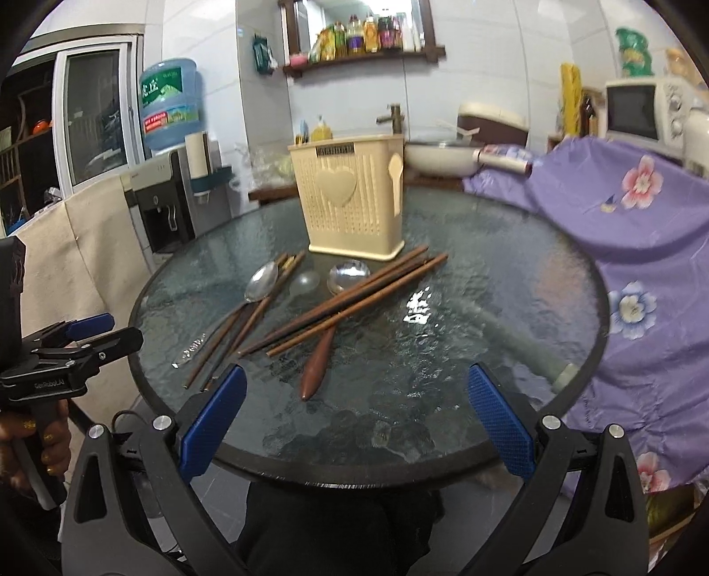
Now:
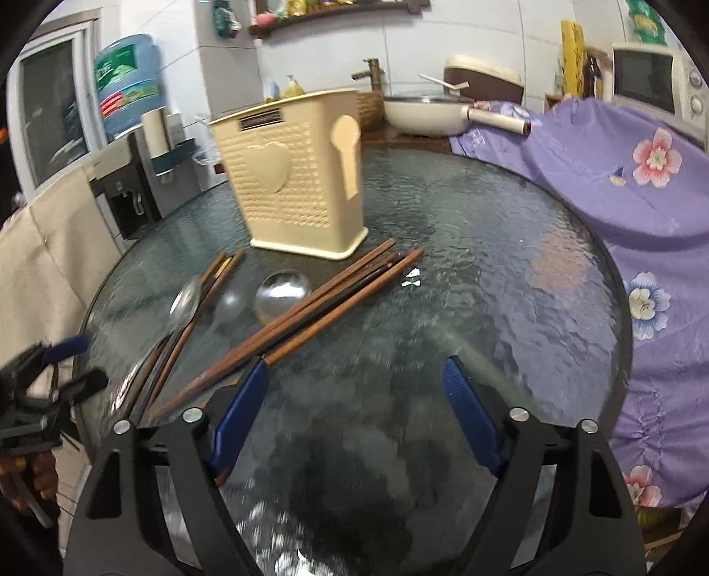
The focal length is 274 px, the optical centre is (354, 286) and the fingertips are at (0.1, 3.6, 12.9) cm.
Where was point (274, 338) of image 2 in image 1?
[348, 300]
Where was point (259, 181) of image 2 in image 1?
[327, 198]
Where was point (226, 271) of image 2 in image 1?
[293, 264]
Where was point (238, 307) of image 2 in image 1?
[312, 284]
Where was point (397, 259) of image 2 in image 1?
[431, 258]
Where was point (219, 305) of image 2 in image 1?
[291, 286]
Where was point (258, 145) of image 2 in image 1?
[330, 169]
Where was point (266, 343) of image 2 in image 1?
[342, 303]
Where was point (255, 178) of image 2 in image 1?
[323, 195]
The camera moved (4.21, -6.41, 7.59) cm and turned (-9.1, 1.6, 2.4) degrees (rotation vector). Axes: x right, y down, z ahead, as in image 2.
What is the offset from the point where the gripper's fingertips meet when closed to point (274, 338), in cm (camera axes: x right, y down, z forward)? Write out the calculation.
Match in image 1: (348, 300)
Lens distortion: small
With the camera's turn undone = (348, 300) rotated by (9.1, -1.6, -2.4) degrees = (340, 257)
Disparity in y = 257 - 338 = -81 px
Pixels from centre = 257 - 286 = -29 px
Depth = (focal length * move down - pixels from centre * move ahead) / disparity = (274 * (-6.41) - (-29) * 7.59) / (-81) = (-1756.34 - (-220.11)) / (-81) = -1536.23 / (-81) = 19.0 cm
Right of the camera ≈ -5.8 cm
Down from the camera ≈ 3.8 cm
From the fingertips = (right, down, depth) - fingertips = (-5.8, 3.8, 19.0) - (0.1, 3.6, 12.9) = (-5.9, 0.2, 6.1) cm
Between the fingers? no
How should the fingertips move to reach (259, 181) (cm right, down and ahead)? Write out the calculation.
Match in image 1: (327, 198)
Lens distortion: too large to triangulate
Estimated depth ≈ 24.0 cm
Right of the camera ≈ -9.2 cm
Down from the camera ≈ -10.1 cm
From the fingertips = (right, down, depth) - fingertips = (-9.2, -10.1, 24.0) - (0.1, 3.6, 12.9) = (-9.3, -13.7, 11.1) cm
Between the fingers? no
